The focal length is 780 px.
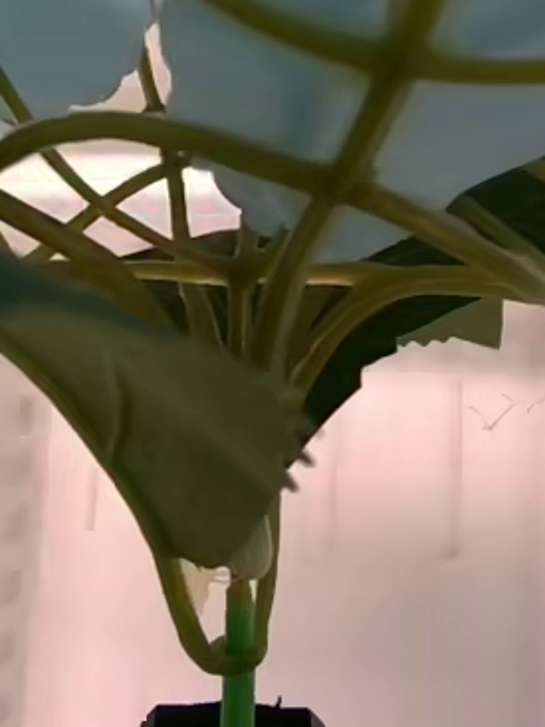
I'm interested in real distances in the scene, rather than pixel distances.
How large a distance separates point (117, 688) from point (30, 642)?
0.044 m

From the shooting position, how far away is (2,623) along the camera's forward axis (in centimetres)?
34.2

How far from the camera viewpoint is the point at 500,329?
336 millimetres

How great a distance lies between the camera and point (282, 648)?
336 millimetres

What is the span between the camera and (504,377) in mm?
343

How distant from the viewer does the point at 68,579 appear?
1.140ft

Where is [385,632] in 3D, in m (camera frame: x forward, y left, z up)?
(0.334, -0.048, -0.114)

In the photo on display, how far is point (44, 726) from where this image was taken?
34.0cm

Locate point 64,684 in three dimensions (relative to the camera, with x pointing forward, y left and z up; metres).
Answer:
(0.342, 0.092, -0.142)

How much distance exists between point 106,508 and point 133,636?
5.7 cm

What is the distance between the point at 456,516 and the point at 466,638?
0.050 meters

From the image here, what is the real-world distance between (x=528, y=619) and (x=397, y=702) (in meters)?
0.065

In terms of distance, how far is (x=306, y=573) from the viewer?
34.0 centimetres

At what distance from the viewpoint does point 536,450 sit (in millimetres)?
338

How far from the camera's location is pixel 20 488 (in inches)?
13.76

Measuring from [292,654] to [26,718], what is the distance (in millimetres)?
121

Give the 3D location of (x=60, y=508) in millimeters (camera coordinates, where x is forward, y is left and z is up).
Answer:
(351, 96, -66)
